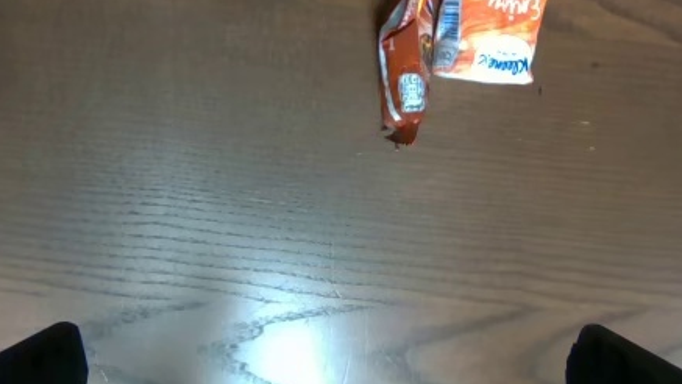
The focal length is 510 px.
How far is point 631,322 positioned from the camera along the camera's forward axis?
366 millimetres

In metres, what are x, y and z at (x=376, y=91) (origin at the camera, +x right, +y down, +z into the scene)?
(0.021, -0.059, 0.293)

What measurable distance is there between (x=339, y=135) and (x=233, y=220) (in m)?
0.081

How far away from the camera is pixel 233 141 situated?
287 millimetres

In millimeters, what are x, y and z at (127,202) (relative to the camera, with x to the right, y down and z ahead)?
(-122, 6, 286)

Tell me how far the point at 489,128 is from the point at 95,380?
0.943 feet

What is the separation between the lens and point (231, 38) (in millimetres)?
272

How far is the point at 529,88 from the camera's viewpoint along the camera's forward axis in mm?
308

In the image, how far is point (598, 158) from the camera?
328 millimetres

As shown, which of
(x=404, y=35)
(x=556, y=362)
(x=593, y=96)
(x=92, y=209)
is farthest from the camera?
(x=556, y=362)

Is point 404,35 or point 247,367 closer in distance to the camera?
point 404,35

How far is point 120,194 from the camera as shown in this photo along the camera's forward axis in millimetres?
285

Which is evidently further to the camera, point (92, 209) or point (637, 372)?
point (92, 209)

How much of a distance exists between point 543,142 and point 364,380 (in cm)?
19.3

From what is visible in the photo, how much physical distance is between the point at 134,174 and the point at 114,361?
12.0 centimetres

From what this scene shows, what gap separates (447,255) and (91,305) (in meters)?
0.220

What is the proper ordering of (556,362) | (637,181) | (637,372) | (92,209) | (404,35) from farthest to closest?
(556,362), (637,181), (92,209), (404,35), (637,372)

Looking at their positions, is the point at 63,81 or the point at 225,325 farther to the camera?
the point at 225,325

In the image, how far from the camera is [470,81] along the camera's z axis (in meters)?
0.301

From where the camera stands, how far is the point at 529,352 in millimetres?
359

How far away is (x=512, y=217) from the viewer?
329 millimetres

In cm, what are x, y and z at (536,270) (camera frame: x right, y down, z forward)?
(12.9, 5.2, 34.2)
